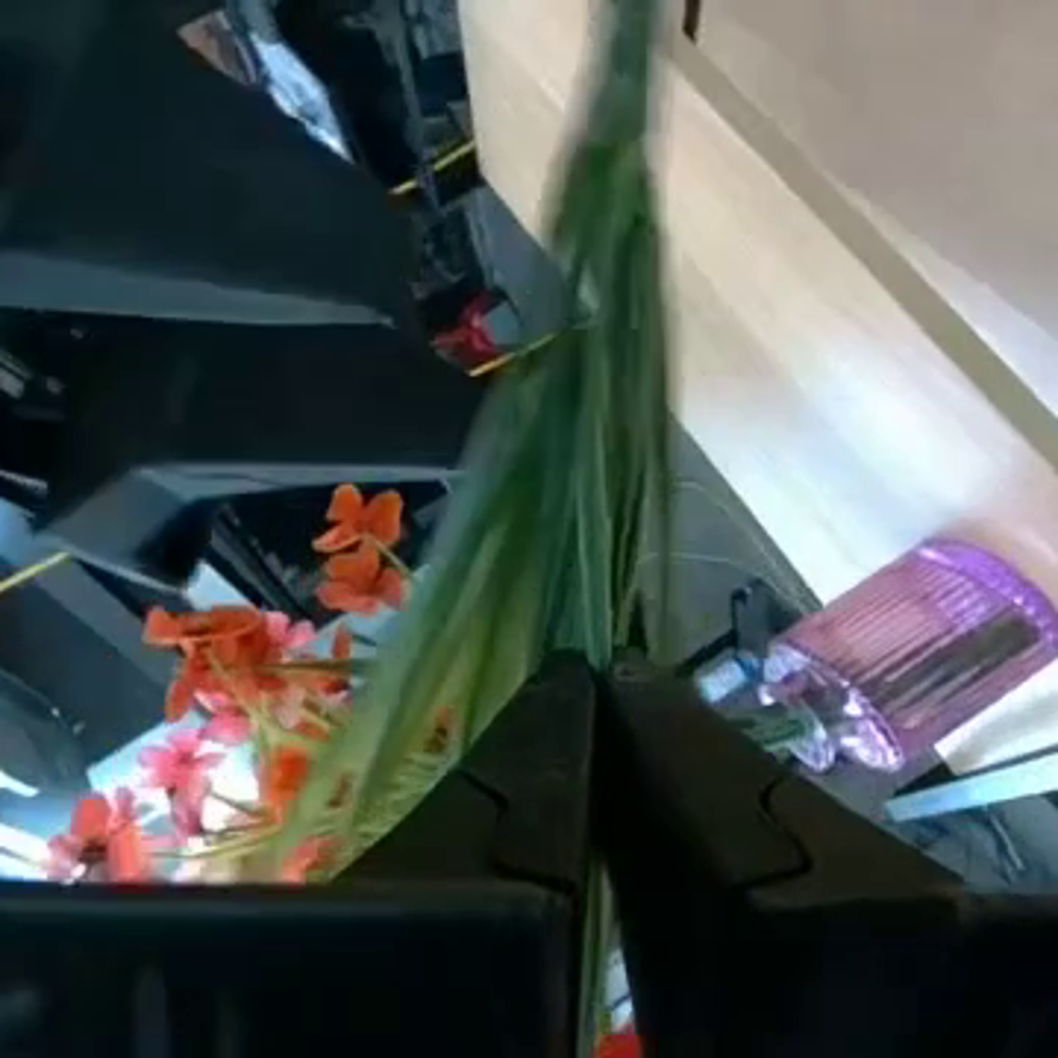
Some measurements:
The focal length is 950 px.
* **the purple ribbed vase distance from viewpoint (mm):** 298
* **the purple ribbed vase width estimate (mm):** 75
